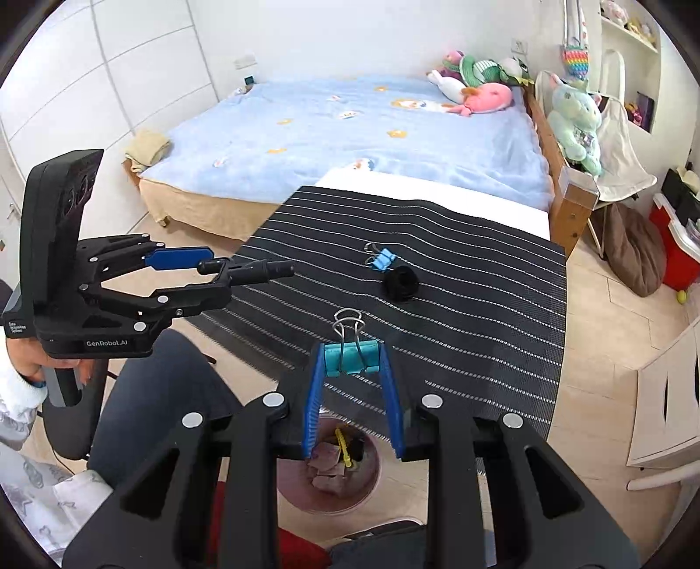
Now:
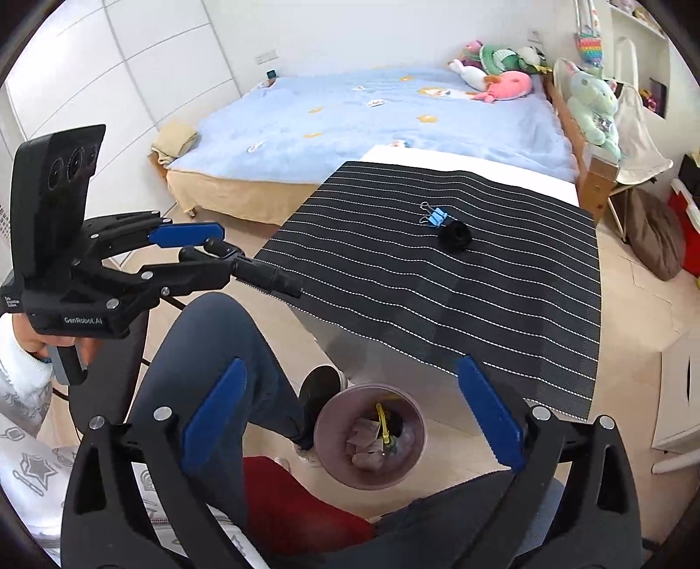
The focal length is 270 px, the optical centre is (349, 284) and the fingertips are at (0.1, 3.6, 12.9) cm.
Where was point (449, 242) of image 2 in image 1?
[392, 291]
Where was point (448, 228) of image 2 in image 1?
[394, 273]
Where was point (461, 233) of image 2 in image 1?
[406, 282]
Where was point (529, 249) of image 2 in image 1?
[484, 295]
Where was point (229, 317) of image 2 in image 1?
[183, 353]
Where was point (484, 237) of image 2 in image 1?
[433, 282]
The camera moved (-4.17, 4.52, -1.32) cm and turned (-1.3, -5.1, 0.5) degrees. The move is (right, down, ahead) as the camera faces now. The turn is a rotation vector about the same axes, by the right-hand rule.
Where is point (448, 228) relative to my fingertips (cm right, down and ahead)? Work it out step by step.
Match in image 1: (394, 273)
Lens distortion: too large to triangulate
Depth by eye ≈ 28.0 cm
Right of the camera ≈ 10.9 cm
Down from the camera ≈ -6.2 cm
Offset = (right, down, depth) − fingertips = (10.9, -6.2, 28.0) − (0.1, 3.6, 12.9) = (10.8, -9.8, 15.1) cm
Would the fingertips close on that exact spot? no
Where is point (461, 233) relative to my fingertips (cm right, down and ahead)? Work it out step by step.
Match in image 1: (406, 282)
Lens distortion: too large to triangulate
Depth by eye ≈ 27.7 cm
Right of the camera ≈ 12.4 cm
Down from the camera ≈ -5.6 cm
Offset = (right, down, depth) − fingertips = (12.4, -5.6, 27.7) − (0.1, 3.6, 12.9) = (12.3, -9.2, 14.8) cm
Would the fingertips close on that exact spot? no
